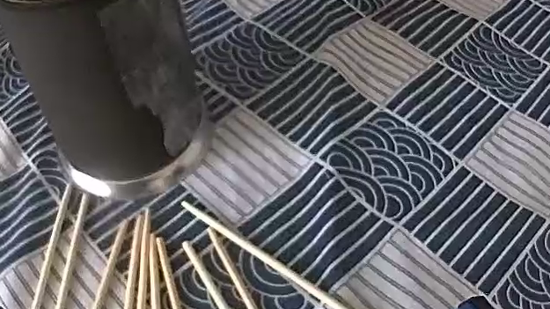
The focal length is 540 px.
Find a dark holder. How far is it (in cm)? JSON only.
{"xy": [100, 33], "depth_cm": 26.8}
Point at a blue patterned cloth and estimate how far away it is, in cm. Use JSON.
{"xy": [433, 133], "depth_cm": 37.4}
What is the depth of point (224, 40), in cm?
45.8
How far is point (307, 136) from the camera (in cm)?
38.4
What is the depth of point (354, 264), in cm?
32.0
